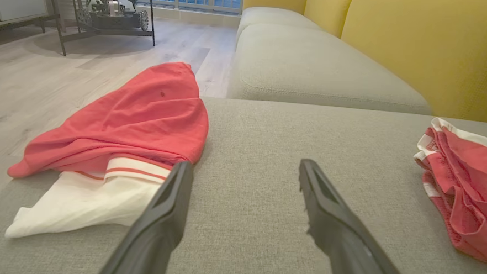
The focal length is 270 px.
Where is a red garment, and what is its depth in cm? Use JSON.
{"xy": [144, 122], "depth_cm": 31.2}
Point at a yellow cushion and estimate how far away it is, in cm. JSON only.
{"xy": [483, 37], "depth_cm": 62.4}
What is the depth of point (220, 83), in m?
1.614
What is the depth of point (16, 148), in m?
0.969
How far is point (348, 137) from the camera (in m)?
0.397
